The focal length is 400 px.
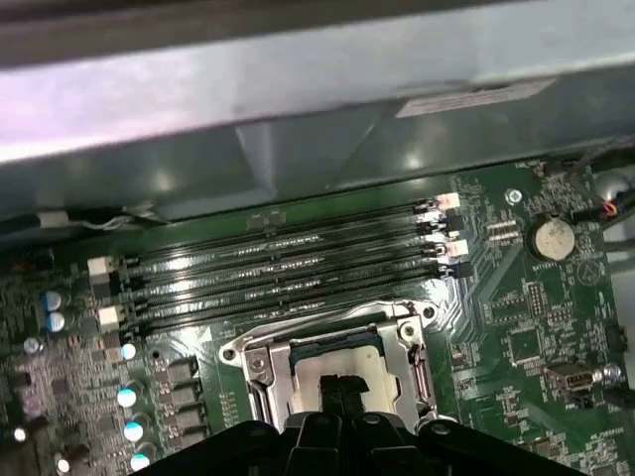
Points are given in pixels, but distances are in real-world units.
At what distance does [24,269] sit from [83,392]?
60 millimetres

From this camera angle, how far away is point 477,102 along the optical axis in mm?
81

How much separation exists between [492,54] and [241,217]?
6.00 inches

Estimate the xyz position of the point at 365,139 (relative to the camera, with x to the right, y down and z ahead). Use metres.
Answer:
(0.012, -0.025, 0.095)

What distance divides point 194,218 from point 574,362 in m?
0.20

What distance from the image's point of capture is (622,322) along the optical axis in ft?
0.69

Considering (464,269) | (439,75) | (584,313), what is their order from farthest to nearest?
1. (584,313)
2. (464,269)
3. (439,75)

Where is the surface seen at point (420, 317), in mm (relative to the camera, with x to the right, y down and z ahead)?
(49, 35, 183)

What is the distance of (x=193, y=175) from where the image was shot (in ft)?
0.39

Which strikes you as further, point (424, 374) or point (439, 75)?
point (424, 374)

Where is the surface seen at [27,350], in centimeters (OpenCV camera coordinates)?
(-12.4, 4.7, 16.8)

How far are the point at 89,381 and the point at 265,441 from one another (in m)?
0.11

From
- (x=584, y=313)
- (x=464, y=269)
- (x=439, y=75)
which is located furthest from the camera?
(x=584, y=313)

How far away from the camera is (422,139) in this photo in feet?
0.35

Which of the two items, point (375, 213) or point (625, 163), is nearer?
point (375, 213)

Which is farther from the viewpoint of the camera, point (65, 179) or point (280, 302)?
point (280, 302)

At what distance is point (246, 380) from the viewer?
0.572 feet

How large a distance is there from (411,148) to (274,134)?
55 millimetres

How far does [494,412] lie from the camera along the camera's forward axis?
18.9cm

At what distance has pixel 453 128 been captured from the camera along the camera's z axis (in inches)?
3.99

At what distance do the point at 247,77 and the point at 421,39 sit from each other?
0.01 m

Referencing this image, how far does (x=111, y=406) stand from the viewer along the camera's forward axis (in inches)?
6.82

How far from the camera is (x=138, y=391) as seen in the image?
17.1 cm
